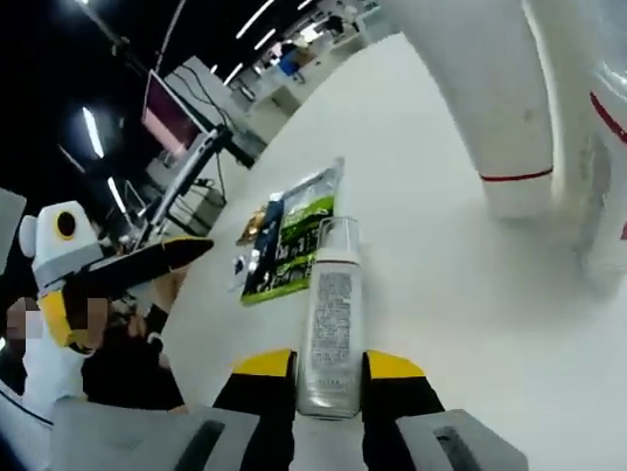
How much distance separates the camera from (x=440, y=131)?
186 millimetres

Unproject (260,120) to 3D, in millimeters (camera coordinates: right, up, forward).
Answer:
(-811, 1716, 3376)

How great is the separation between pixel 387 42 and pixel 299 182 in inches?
27.58

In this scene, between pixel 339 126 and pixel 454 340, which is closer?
pixel 454 340

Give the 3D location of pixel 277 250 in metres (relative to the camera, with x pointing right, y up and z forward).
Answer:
(-0.037, -0.015, 0.249)

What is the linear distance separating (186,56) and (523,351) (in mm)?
5298

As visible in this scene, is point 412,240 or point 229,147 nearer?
point 412,240

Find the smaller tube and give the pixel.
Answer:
[626,122]

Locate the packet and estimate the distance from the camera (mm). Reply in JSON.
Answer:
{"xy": [290, 236], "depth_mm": 247}

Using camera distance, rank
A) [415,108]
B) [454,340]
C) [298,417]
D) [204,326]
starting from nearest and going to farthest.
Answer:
[454,340] → [298,417] → [415,108] → [204,326]

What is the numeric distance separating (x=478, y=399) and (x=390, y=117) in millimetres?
287

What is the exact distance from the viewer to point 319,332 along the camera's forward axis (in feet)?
0.343

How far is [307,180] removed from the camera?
0.969 ft

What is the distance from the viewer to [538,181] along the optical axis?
7.5 centimetres

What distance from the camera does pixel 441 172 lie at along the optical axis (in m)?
0.160

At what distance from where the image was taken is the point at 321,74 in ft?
7.172

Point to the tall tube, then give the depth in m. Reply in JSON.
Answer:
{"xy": [474, 75], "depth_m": 0.057}

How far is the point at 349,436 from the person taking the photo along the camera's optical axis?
0.318 feet

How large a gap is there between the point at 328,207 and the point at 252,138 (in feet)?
13.282

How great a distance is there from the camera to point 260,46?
382.2 centimetres
